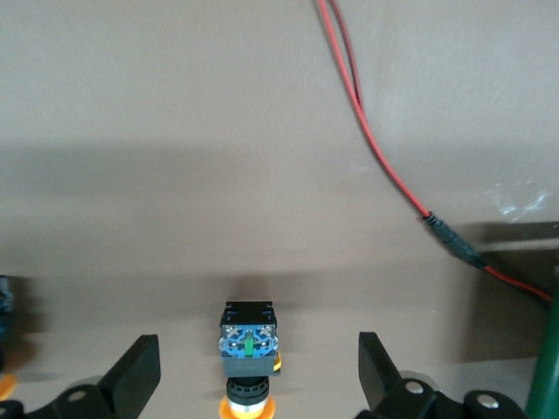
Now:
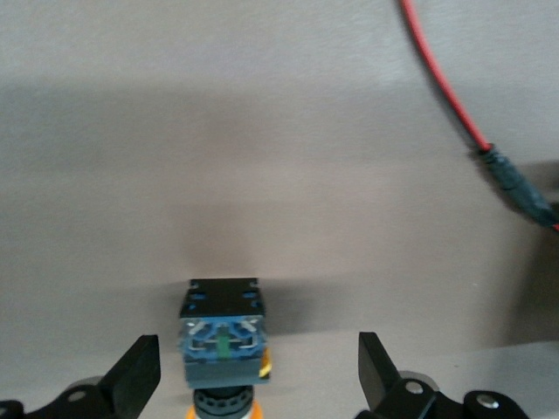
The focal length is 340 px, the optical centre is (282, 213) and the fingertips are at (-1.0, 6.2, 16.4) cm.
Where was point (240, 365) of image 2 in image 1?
[260, 360]
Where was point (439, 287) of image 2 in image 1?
[406, 312]
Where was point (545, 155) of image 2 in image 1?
[472, 219]
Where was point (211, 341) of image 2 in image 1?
[241, 342]
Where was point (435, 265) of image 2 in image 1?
[401, 295]
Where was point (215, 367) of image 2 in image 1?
[243, 361]
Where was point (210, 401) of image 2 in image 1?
[239, 387]
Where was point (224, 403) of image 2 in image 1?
[248, 389]
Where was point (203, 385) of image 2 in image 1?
[235, 374]
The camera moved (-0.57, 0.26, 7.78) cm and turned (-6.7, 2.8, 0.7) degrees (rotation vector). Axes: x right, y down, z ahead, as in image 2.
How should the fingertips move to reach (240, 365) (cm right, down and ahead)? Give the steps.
Match in image 1: (260, 360)
Lens distortion: small
Corrected for the turn = (260, 360) rotated by (6.7, -2.8, -0.7) degrees = (246, 316)
Disparity in y = 316 - 365 = -49 px
Pixels from centre = 316 - 213 = 103 px
Depth = (focal length * move down - pixels from centre * move ahead) / disparity = (340 * 0.26 - 103 * 7.78) / (-49) = (88.4 - 801.34) / (-49) = -712.94 / (-49) = 14.5 cm
Right of the camera = (x - centre x) * depth / focal length = (240 - 282) * 14.5 / 340 = -1.8 cm
Down from the camera = (y - centre y) * depth / focal length = (365 - 213) * 14.5 / 340 = 6.5 cm
Offset = (right, down, depth) - fingertips = (-1.8, 6.5, 14.5) - (-1.0, 6.2, 16.4) = (-0.8, 0.3, -1.9) cm
Would the fingertips close on that exact spot? yes
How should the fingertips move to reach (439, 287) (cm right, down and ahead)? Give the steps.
Match in image 1: (406, 312)
Lens distortion: small
Corrected for the turn = (406, 312) rotated by (6.7, -2.8, -0.7) degrees = (385, 268)
Disparity in x = 385 - 439 = -54 px
Pixels from centre = 385 - 282 = 103 px
Depth = (focal length * move right - pixels from centre * move ahead) / disparity = (340 * (-0.57) - 103 * 7.78) / (-54) = (-193.8 - 801.34) / (-54) = -995.14 / (-54) = 18.4 cm
Right of the camera = (x - centre x) * depth / focal length = (439 - 282) * 18.4 / 340 = 8.5 cm
Down from the camera = (y - centre y) * depth / focal length = (287 - 213) * 18.4 / 340 = 4.0 cm
Offset = (right, down, depth) - fingertips = (8.5, 4.0, 18.4) - (-1.0, 6.2, 16.4) = (9.5, -2.2, 2.0) cm
Would the fingertips close on that exact spot? no
